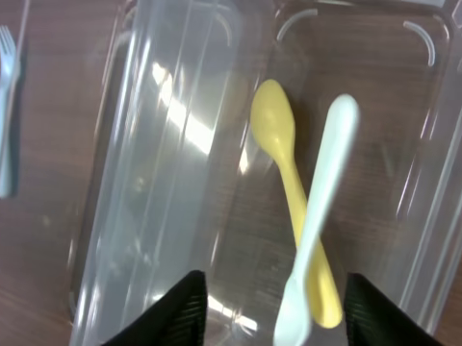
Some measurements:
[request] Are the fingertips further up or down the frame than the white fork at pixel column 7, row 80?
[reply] down
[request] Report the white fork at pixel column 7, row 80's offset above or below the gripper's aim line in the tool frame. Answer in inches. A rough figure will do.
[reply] up by 1 in
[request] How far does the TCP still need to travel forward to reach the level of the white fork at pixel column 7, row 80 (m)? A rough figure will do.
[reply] approx. 0.23 m
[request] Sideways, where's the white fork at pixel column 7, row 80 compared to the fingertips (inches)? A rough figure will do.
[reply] left by 10 in
